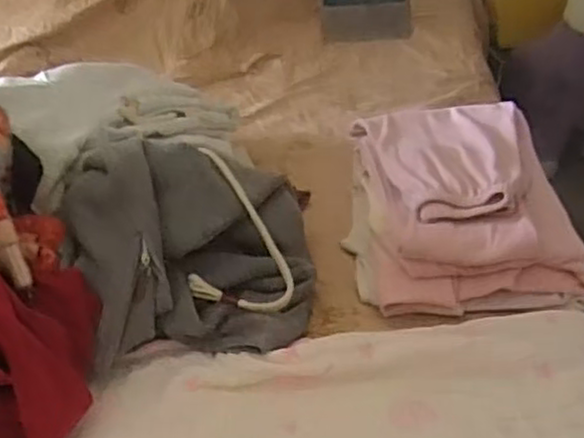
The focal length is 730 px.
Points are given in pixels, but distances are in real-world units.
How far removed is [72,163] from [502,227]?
46.6cm

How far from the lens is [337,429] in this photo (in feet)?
2.078

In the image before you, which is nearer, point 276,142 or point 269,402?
point 269,402

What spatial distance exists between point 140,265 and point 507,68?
1.260 m

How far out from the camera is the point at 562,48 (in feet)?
5.293

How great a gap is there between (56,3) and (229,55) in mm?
351

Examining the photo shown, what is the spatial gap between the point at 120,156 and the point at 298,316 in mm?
243

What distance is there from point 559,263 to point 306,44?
867 millimetres

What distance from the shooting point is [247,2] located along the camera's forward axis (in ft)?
5.099

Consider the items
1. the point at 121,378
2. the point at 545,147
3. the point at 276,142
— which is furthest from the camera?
the point at 545,147

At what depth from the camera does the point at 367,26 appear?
4.774ft

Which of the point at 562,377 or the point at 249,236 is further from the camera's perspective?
the point at 249,236

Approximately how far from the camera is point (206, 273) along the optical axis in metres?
0.787

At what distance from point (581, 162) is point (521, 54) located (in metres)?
0.300

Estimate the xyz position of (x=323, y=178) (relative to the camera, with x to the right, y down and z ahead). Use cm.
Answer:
(4.3, -5.6, 100.6)

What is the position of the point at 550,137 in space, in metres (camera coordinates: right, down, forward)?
(0.599, -0.189, 1.696)

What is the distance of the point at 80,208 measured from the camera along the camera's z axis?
75.2 cm

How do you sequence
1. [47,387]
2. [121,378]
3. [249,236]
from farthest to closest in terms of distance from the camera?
[249,236] > [121,378] > [47,387]

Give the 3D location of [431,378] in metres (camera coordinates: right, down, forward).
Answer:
(0.126, 0.144, 0.662)

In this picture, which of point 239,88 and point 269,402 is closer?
point 269,402

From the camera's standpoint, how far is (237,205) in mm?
791

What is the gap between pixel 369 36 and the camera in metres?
1.445

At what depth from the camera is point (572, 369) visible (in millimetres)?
655
